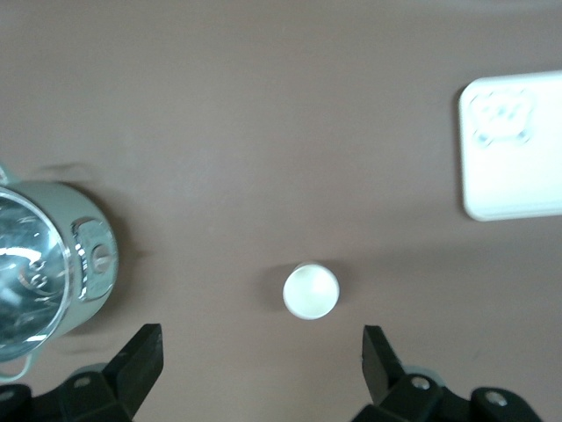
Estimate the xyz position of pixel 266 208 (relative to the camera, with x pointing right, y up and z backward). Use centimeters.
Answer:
(-2.9, 1.0, -56.4)

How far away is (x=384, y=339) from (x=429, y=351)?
1.704 ft

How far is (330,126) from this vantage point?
1.814ft

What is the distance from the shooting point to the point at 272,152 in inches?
21.96

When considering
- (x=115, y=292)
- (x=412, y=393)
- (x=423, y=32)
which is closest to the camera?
(x=412, y=393)

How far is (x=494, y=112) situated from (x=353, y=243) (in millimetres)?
309

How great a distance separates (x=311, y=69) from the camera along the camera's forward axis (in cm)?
54.7

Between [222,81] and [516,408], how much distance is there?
0.557 metres

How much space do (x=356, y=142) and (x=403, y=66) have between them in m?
0.143

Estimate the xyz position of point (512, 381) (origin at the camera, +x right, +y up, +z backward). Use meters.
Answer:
(0.390, -0.285, -0.575)

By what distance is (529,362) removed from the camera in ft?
1.877

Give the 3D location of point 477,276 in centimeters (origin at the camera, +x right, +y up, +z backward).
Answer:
(32.3, -10.3, -56.4)

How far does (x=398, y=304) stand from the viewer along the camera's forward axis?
22.47 inches

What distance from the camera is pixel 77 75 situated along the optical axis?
556 mm

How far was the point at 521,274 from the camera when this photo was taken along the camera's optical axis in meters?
0.563

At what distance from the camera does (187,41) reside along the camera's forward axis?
0.549 meters

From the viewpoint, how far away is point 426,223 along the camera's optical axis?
56.0 cm

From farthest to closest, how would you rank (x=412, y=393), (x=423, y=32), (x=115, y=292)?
(x=115, y=292) > (x=423, y=32) > (x=412, y=393)

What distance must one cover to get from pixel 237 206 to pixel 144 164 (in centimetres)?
16.9

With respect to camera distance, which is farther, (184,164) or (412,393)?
(184,164)

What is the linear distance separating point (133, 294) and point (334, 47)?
529 mm

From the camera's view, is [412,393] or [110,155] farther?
[110,155]
